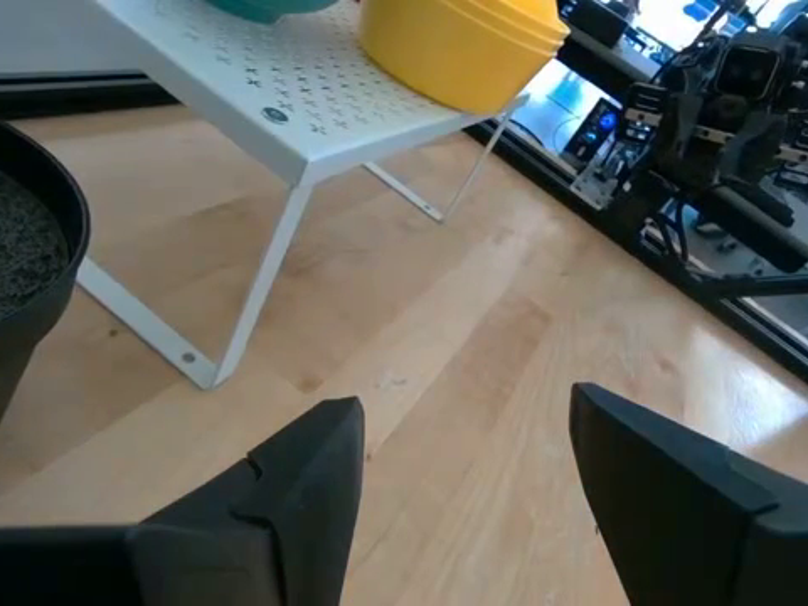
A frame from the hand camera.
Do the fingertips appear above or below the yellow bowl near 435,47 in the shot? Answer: below
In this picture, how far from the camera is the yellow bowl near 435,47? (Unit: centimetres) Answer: 26.9 cm
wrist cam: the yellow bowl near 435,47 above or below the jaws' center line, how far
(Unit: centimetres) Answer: 8.5 cm up
